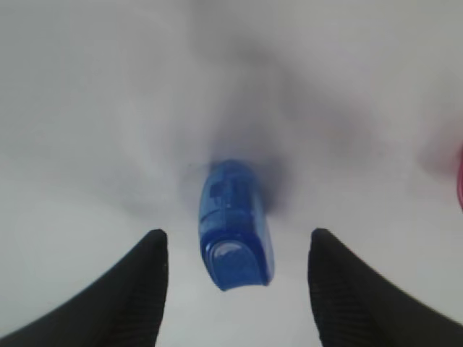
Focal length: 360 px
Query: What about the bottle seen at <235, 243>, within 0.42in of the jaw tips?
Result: No
